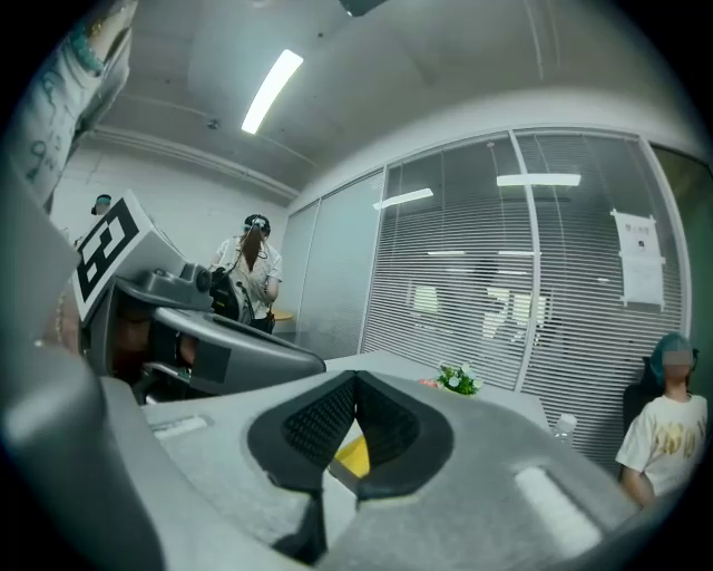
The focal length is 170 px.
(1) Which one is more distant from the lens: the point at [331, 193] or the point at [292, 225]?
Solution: The point at [292, 225].
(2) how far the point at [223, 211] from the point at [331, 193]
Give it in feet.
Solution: Approximately 6 ft.
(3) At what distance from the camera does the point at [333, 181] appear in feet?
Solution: Approximately 7 ft.
